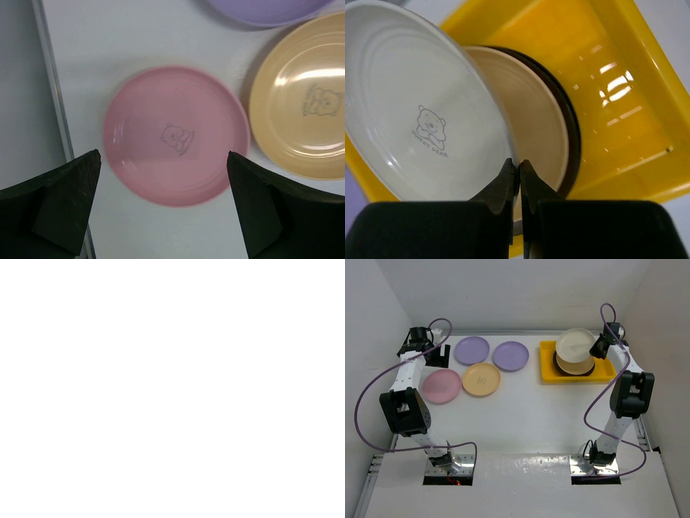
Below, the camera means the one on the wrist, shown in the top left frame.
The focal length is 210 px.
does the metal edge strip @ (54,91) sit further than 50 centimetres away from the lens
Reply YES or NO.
NO.
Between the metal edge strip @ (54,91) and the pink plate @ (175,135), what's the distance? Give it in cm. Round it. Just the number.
20
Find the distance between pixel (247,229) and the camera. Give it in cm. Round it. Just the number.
11
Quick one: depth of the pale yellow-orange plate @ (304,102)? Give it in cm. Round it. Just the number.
27
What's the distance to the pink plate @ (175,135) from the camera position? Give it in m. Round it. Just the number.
0.30
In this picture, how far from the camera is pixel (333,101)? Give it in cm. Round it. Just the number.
27
